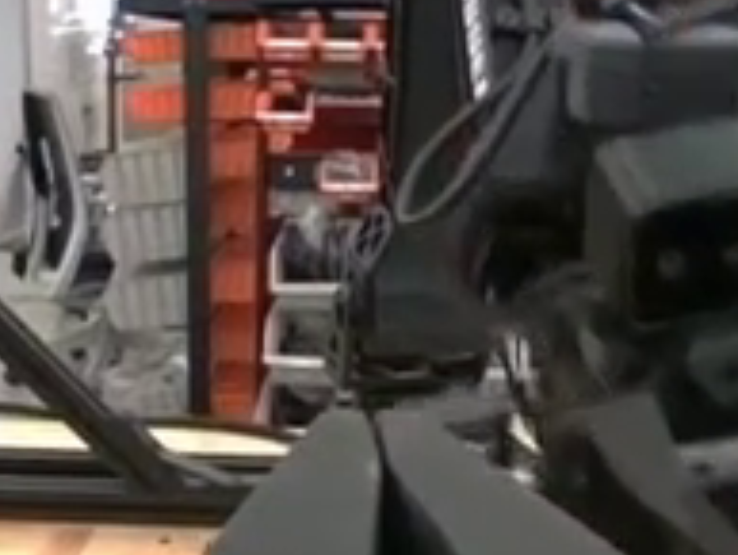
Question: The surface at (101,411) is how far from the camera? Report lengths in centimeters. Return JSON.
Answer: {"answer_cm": 70.3}

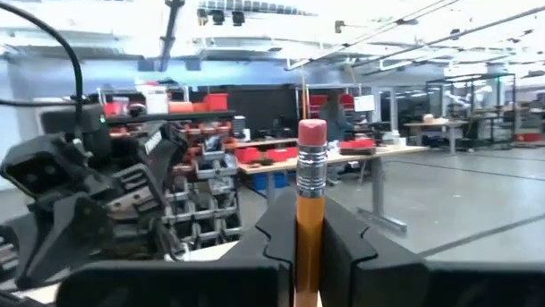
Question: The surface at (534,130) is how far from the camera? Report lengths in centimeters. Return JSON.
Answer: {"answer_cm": 499.8}

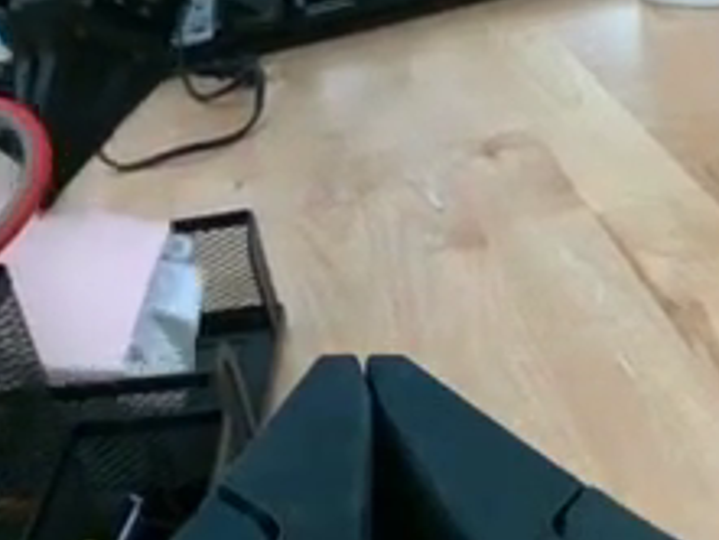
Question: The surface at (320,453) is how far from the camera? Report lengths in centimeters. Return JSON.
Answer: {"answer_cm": 8.2}

